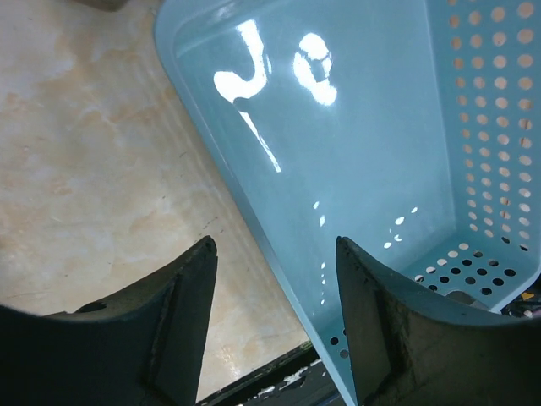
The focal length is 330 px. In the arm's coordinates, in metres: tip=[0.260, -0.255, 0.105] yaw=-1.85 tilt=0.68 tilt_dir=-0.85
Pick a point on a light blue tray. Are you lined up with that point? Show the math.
Light blue tray: at (372, 152)
Where the gripper would land if lowered vertically: (224, 193)
Error right in the image ≈ 0.124 m
Error up in the image ≈ 0.020 m
Image right, in the arm's axes = (cos(yaw), sin(yaw)) = (cos(-1.85), sin(-1.85)) = (-0.276, -0.961)
Image up, in the arm's axes = (-sin(yaw), cos(yaw)) = (0.961, -0.276)
Move = error right · image right + error up · image up = 0.124 · (-0.276, -0.961) + 0.020 · (0.961, -0.276) = (-0.015, -0.125) m
New position = tip + move = (0.260, -0.255) + (-0.015, -0.125) = (0.245, -0.380) m
Length of the move = √((-0.015)² + (-0.125)²) = 0.126 m
Lined up (within 0.02 m)? 0.126 ≥ 0.02, so no
